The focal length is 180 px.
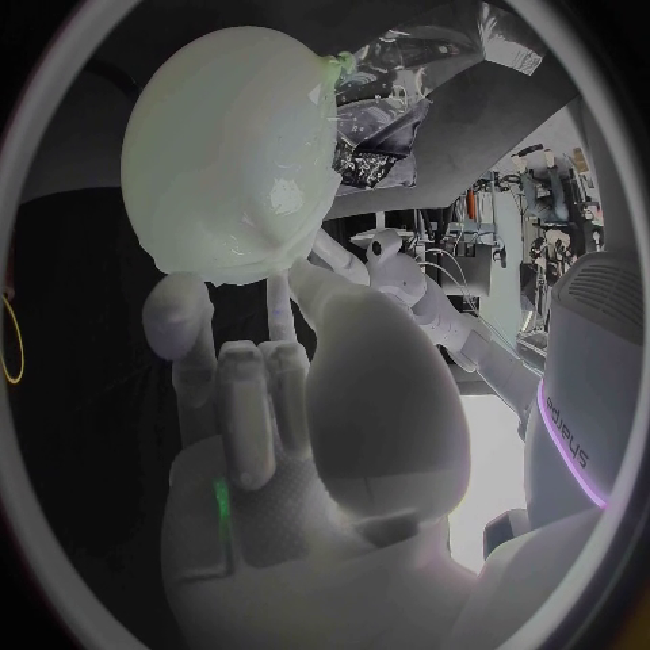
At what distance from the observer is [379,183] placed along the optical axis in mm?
365

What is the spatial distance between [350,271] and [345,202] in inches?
14.50

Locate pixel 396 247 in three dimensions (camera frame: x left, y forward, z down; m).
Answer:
(-0.119, 0.262, -0.097)

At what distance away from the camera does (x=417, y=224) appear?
115.6 centimetres

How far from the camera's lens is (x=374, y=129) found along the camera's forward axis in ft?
0.625

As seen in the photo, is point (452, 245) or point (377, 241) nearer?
point (377, 241)

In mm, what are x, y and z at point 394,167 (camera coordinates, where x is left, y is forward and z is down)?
(-150, 295, -251)

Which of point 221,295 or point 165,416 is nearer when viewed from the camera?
point 165,416

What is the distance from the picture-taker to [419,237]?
3.982 ft

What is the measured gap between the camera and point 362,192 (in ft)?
1.454

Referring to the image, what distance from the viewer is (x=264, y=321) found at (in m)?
1.027

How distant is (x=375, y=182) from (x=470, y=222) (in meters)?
1.291

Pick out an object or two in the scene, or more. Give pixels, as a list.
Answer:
- balloon (183, 150)

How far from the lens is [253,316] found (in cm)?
95.9

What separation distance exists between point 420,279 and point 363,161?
0.185 metres

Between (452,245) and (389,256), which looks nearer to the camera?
(389,256)

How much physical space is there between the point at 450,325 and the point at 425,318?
0.305 feet

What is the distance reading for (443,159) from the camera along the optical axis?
9.71 inches
